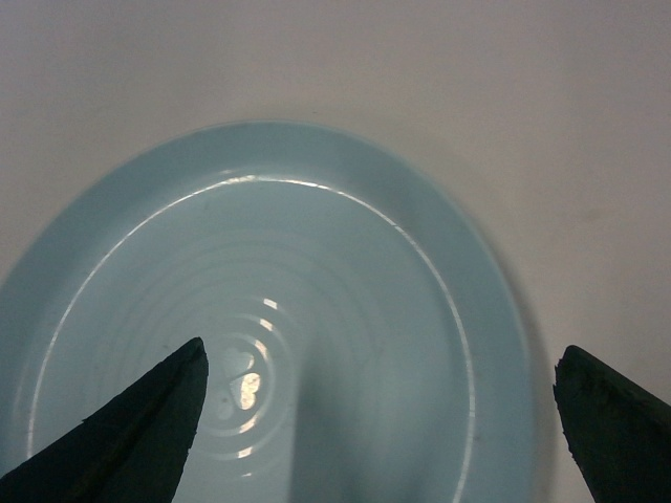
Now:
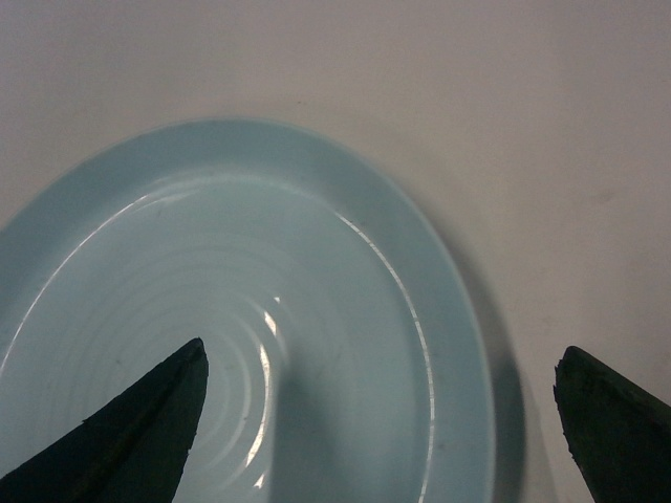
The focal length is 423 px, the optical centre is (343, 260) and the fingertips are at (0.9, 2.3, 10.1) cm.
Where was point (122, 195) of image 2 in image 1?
[161, 194]
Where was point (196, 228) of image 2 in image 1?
[234, 226]
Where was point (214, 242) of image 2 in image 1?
[252, 239]
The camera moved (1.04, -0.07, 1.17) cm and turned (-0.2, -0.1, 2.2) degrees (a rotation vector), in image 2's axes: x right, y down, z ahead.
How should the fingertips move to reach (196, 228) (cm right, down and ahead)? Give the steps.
In image 1: (234, 226)
Lens distortion: small
Corrected for the turn = (234, 226) rotated by (0.2, 0.1, -2.2) degrees = (234, 229)
Disparity in x = 234 - 196 = 38 px
Pixels from centre = 234 - 343 = -109 px
Depth = (focal length × move right - pixels from centre × move ahead) / disparity = (423 × 1.04 - (-109) × 1.17) / 38 = (439.92 - (-127.53)) / 38 = 567.45 / 38 = 14.9 cm
Right of the camera = (x - centre x) × depth / focal length = (196 - 343) × 14.9 / 423 = -5.2 cm
Down from the camera = (y - centre y) × depth / focal length = (228 - 260) × 14.9 / 423 = -1.1 cm
Offset = (right, down, depth) - fingertips = (-5.2, -1.1, 14.9) - (0.9, 2.3, 10.1) = (-6.1, -3.4, 4.8) cm
If I closed now, would that point be between the fingertips? no
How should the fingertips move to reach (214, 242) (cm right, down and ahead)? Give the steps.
In image 1: (252, 239)
Lens distortion: small
Corrected for the turn = (252, 239) rotated by (0.2, 0.1, -2.2) degrees = (252, 241)
Disparity in x = 252 - 214 = 38 px
Pixels from centre = 252 - 343 = -91 px
Depth = (focal length × move right - pixels from centre × move ahead) / disparity = (423 × 1.04 - (-91) × 1.17) / 38 = (439.92 - (-106.47)) / 38 = 546.39 / 38 = 14.4 cm
Right of the camera = (x - centre x) × depth / focal length = (214 - 343) × 14.4 / 423 = -4.4 cm
Down from the camera = (y - centre y) × depth / focal length = (242 - 260) × 14.4 / 423 = -0.6 cm
Offset = (right, down, depth) - fingertips = (-4.4, -0.6, 14.4) - (0.9, 2.3, 10.1) = (-5.3, -2.9, 4.3) cm
If I closed now, would that point be between the fingertips? no
